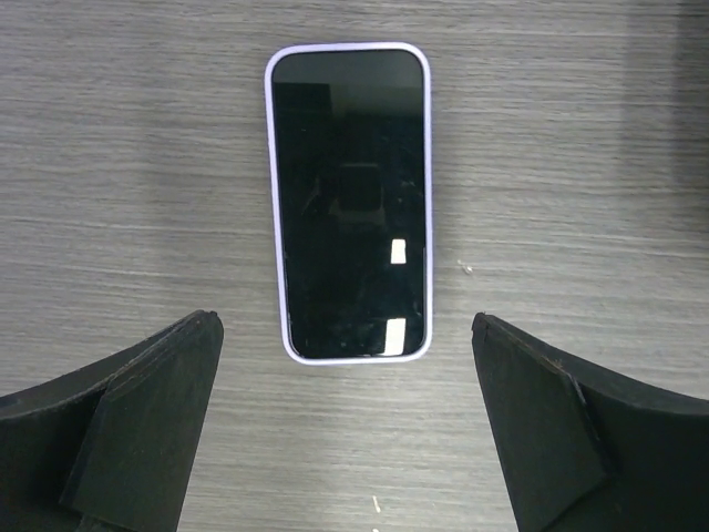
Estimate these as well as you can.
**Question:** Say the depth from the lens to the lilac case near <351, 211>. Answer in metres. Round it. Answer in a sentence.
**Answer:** The range from the camera to the lilac case near <351, 211> is 0.21 m.

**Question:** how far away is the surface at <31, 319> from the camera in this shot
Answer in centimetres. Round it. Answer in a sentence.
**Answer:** Looking through the camera, the surface at <31, 319> is about 23 cm away.

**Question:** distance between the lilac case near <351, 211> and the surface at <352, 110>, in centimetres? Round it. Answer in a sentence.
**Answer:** Between the lilac case near <351, 211> and the surface at <352, 110>, the distance is 5 cm.

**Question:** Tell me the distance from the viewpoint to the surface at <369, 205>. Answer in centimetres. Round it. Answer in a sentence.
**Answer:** The surface at <369, 205> sits 21 cm from the camera.

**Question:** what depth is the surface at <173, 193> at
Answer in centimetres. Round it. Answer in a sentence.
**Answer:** In camera coordinates, the surface at <173, 193> has a depth of 22 cm.

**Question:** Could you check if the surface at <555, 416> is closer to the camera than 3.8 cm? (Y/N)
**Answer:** N.

